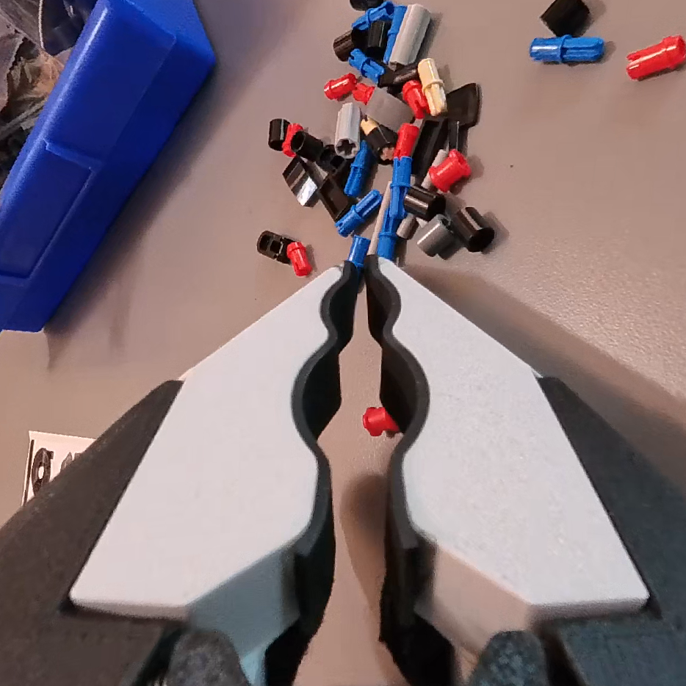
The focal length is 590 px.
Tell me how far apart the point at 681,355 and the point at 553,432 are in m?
0.037

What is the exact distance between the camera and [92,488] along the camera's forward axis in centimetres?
7.8

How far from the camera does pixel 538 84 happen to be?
0.440ft

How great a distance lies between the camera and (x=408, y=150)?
0.154 metres

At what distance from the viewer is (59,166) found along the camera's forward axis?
239 millimetres

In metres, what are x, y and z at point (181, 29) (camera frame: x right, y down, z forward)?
(-0.062, -0.121, 0.227)

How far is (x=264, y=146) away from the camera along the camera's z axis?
0.212 metres

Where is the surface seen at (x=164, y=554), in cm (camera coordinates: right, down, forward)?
(-2.0, 2.4, 7.0)

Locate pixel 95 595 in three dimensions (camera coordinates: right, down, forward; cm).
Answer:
(-2.7, 2.7, 6.6)

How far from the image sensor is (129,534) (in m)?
0.072

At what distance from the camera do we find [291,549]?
0.070 metres

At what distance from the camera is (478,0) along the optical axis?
0.151m

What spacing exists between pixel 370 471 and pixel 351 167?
0.084 meters

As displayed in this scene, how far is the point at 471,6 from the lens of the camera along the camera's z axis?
153mm
